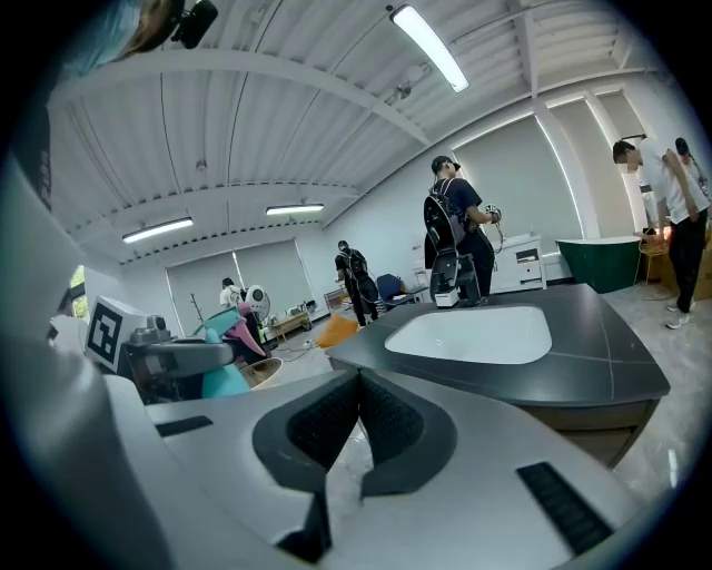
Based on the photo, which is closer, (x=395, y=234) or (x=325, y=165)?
(x=325, y=165)

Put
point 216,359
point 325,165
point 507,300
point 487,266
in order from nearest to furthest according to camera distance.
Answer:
point 216,359 → point 507,300 → point 487,266 → point 325,165

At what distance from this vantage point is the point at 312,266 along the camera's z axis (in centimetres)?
483.3

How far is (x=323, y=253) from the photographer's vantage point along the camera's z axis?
5.054 meters

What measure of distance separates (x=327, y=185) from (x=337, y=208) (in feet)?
4.001

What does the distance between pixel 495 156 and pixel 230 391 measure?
3.545 m

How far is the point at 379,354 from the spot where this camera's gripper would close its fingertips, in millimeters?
423

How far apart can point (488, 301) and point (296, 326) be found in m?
4.304

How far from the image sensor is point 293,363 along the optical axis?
2.387m

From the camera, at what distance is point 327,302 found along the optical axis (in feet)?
15.710

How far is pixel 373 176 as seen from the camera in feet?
10.653

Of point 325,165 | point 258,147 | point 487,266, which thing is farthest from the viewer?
point 325,165

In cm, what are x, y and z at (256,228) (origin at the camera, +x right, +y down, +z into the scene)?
(-273.2, -150.0, 393.6)

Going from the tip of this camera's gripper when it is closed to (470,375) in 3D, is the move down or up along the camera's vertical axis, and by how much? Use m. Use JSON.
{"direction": "down", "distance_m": 0.123}

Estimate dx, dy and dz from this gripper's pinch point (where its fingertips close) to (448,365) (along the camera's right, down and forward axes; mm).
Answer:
(204, 124, 217)

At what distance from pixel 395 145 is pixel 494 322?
3233 mm

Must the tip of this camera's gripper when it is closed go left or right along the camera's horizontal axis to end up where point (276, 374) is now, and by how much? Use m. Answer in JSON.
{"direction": "left", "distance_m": 0.652}

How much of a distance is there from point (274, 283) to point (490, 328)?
467.1 centimetres

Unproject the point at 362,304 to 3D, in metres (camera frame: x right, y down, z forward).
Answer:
(0.051, 0.349, 3.009)

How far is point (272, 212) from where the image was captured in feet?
8.838

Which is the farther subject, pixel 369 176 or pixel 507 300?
pixel 369 176

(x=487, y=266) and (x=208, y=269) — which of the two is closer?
(x=487, y=266)

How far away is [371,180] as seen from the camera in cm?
331.5

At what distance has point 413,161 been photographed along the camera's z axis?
2727 mm

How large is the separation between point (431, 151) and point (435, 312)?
3253 mm

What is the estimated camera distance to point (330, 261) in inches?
203.75

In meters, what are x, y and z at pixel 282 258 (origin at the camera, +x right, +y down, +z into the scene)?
(-2.149, -0.734, 4.401)
